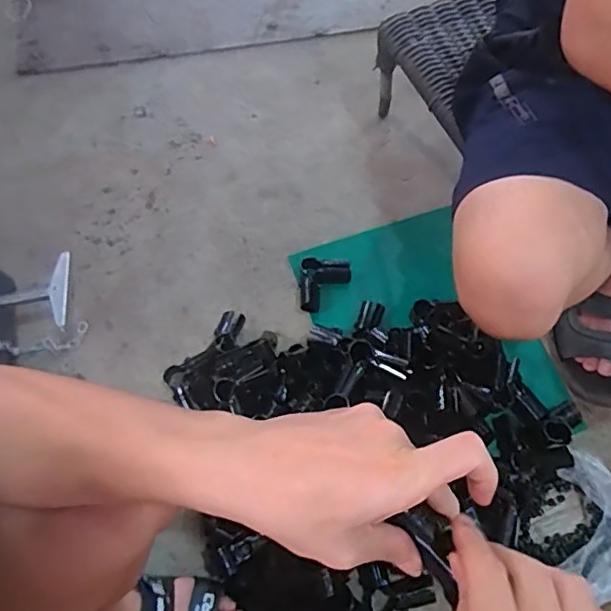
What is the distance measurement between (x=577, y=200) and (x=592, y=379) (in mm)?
417

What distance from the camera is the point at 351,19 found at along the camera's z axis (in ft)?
3.615

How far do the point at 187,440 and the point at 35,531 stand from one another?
0.141 metres

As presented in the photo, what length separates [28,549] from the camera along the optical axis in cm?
38.0

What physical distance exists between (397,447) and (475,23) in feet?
2.433

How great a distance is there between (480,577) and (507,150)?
1.356ft

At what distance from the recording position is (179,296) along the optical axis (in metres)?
0.891

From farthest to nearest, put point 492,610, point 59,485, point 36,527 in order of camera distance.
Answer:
point 36,527
point 59,485
point 492,610

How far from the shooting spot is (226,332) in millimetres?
836

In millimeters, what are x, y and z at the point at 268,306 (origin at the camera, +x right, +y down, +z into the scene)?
(-58, 1, 890)

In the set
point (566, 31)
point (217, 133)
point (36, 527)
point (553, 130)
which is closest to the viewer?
point (36, 527)

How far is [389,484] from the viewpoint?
0.300 metres

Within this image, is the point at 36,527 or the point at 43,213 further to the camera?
the point at 43,213

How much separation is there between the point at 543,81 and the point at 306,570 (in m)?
0.619

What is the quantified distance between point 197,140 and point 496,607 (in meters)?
0.893

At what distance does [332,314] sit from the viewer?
892mm

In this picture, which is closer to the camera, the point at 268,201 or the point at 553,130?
the point at 553,130

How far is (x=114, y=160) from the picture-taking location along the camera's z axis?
979 mm

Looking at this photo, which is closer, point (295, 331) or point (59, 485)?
point (59, 485)

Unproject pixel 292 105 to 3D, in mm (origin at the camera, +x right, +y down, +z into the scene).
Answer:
(-24, -373, 1048)

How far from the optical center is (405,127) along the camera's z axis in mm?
1020

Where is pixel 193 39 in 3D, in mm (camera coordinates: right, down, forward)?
(-215, -508, 1076)

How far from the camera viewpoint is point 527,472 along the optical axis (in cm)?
76.7
